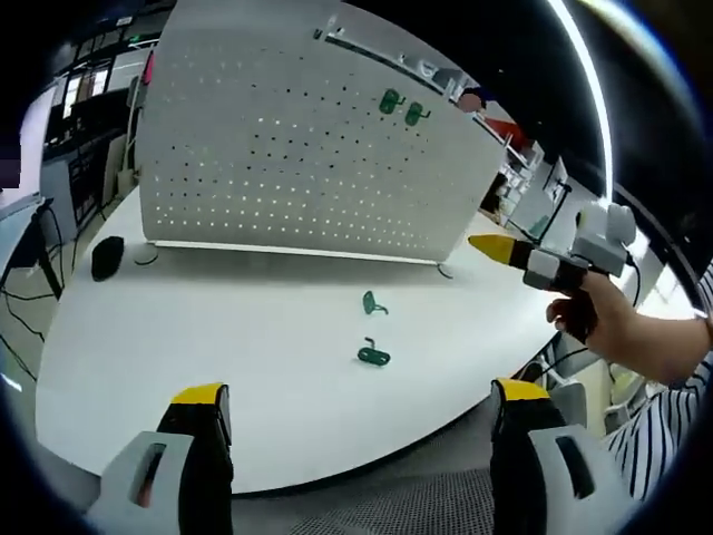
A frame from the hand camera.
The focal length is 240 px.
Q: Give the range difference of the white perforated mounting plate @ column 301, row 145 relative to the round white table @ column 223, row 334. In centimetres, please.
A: With the round white table @ column 223, row 334 set to zero depth, the white perforated mounting plate @ column 301, row 145 sits at 5.2 centimetres.
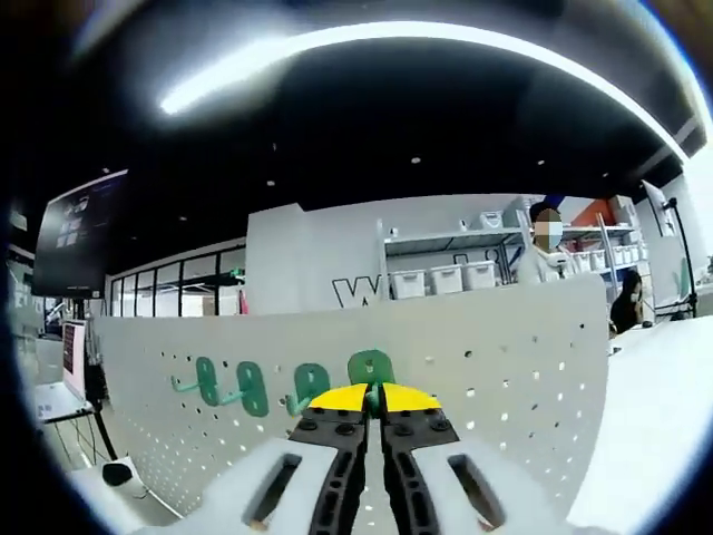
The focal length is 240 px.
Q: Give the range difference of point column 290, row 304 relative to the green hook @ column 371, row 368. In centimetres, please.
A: With the green hook @ column 371, row 368 set to zero depth, point column 290, row 304 sits at 244.0 centimetres.
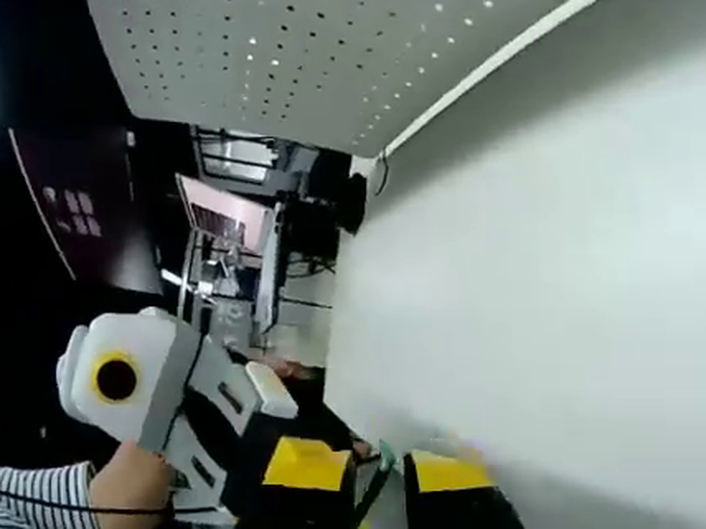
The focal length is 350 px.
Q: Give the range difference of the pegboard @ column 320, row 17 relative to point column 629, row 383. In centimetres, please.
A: With point column 629, row 383 set to zero depth, the pegboard @ column 320, row 17 sits at 11.6 centimetres.
